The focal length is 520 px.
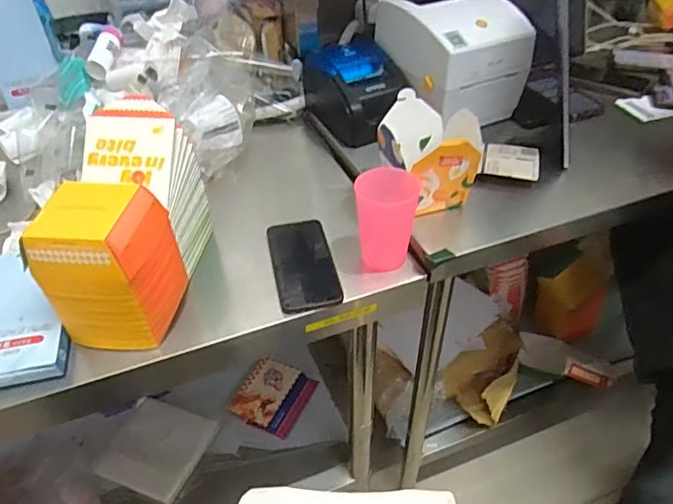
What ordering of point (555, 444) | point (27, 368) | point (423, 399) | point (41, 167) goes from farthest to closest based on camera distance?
point (555, 444)
point (423, 399)
point (41, 167)
point (27, 368)

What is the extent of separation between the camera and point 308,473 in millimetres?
1100

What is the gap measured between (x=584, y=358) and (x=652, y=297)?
0.485 m

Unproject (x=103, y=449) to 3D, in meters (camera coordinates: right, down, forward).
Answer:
(-0.522, 0.445, 1.131)

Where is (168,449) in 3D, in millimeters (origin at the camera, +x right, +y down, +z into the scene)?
(-373, 441, 1120)

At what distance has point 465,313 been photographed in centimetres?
119.0

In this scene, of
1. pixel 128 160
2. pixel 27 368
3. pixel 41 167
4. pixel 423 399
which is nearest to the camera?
pixel 27 368

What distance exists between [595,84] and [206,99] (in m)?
0.728

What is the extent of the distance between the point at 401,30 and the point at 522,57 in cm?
19.8

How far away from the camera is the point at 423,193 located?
699 millimetres

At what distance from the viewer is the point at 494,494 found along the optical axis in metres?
1.213

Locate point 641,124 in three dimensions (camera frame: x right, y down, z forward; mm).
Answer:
(534, -219, 944)

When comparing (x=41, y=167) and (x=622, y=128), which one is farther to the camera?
(x=622, y=128)

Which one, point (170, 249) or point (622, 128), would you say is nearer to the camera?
point (170, 249)

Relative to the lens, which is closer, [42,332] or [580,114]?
[42,332]

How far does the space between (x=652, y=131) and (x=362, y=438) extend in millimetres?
754

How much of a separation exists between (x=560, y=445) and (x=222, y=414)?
813 mm

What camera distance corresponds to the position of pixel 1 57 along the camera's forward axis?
3.410 ft

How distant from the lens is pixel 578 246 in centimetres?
121.6

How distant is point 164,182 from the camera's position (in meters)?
0.611

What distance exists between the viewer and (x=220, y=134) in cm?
80.4

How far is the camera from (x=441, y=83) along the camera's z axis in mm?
823

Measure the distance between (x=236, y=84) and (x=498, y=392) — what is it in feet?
2.686
